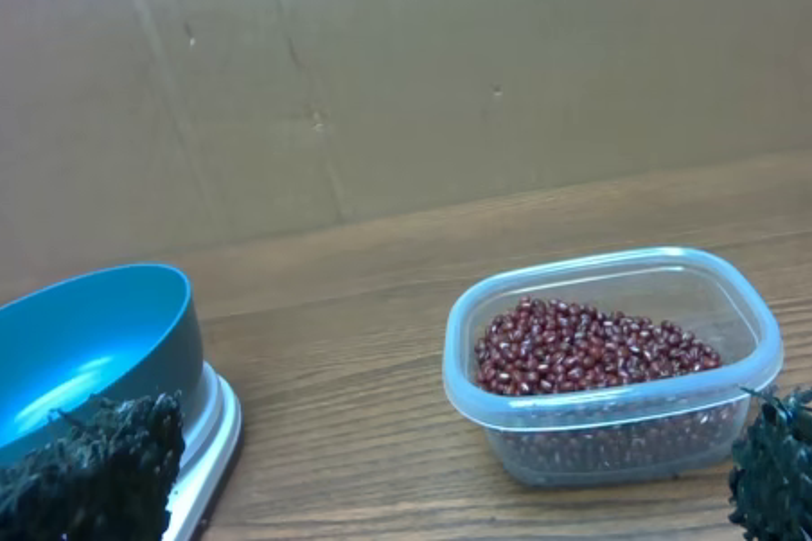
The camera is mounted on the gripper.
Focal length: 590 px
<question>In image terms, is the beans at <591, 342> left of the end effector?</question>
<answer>no</answer>
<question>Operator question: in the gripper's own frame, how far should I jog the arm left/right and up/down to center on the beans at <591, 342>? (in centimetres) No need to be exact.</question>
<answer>Shift 6 cm to the right and 12 cm down.</answer>
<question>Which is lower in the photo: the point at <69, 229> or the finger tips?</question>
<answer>In the photo, the finger tips appear lower than the point at <69, 229>.</answer>
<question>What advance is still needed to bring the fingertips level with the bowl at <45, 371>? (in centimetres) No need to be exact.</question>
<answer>23 cm from the fingertips.</answer>
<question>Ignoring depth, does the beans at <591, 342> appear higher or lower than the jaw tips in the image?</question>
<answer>The beans at <591, 342> is higher in the image.</answer>
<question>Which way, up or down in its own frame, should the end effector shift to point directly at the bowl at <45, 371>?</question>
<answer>In the tool frame, pointing straight at the bowl at <45, 371> requires the gripper to move down.</answer>
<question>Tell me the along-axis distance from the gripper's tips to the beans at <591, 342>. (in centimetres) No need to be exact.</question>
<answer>The beans at <591, 342> is 18 cm ahead.</answer>
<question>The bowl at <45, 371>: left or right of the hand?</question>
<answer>I'd say left.</answer>
